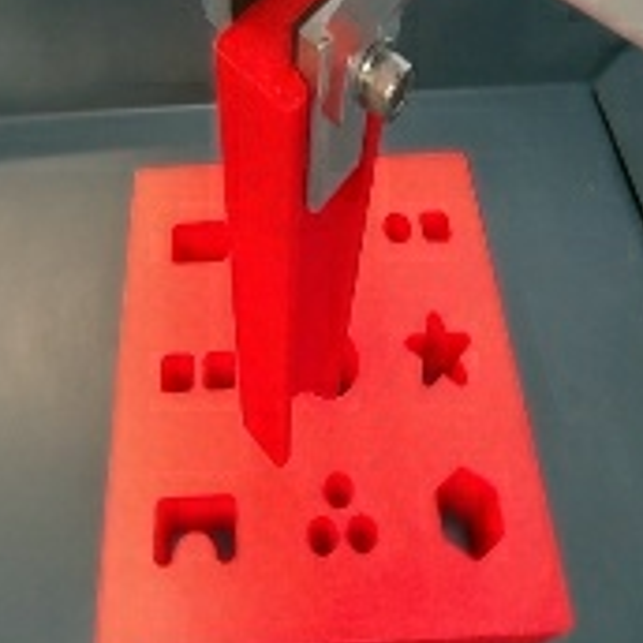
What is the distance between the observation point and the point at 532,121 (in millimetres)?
493

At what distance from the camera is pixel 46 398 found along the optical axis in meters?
0.366

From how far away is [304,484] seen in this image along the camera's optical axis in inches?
12.25

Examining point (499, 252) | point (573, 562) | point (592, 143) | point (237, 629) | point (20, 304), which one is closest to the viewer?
point (237, 629)

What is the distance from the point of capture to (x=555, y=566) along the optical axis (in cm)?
30.7

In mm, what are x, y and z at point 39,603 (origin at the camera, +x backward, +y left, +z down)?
(-321, 159, 120)

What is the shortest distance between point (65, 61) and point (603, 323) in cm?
42.6

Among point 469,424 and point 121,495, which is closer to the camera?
point 121,495

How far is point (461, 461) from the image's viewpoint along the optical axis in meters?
0.323

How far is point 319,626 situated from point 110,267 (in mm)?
237

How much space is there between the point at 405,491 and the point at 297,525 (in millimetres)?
58

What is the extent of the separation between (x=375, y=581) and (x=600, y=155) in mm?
333

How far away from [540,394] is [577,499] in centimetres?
5.2

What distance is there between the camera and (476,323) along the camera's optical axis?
356mm

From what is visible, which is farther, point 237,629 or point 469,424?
point 469,424

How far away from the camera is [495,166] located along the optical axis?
0.471 meters

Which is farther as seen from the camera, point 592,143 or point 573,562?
point 592,143

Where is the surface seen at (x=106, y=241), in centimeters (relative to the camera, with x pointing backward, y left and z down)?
(-41.6, 15.9, -4.4)

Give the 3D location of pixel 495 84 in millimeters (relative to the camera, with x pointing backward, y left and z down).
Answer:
(-503, -147, -152)

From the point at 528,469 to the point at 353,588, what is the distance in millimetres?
106

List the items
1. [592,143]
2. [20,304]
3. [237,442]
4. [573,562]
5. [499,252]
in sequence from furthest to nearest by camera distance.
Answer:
[592,143] → [499,252] → [20,304] → [573,562] → [237,442]

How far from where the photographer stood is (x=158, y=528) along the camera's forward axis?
0.302 metres

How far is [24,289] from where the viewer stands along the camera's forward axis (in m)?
0.394
